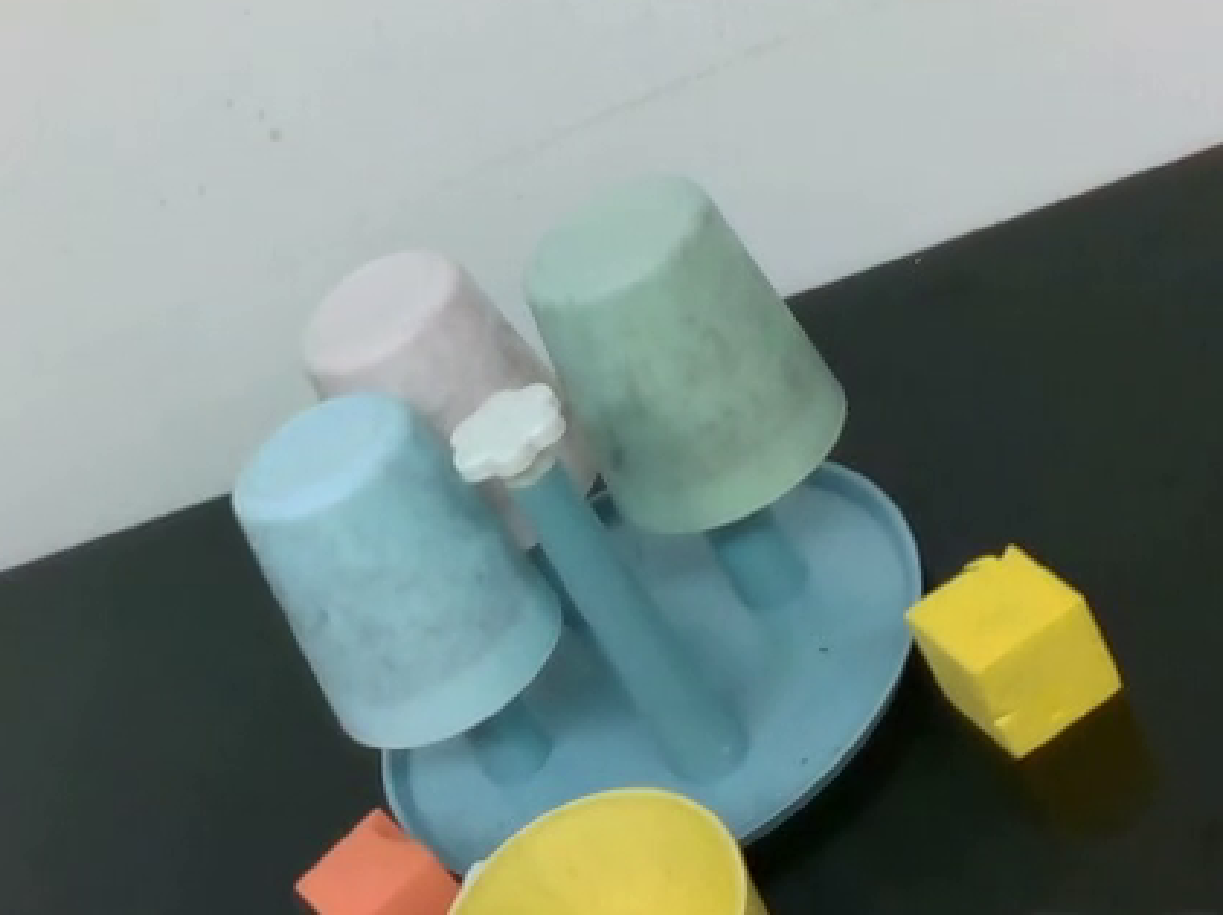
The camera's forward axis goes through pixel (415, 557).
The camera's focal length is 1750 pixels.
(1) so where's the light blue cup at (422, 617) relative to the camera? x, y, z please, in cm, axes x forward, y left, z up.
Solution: (46.7, -0.1, -1.5)
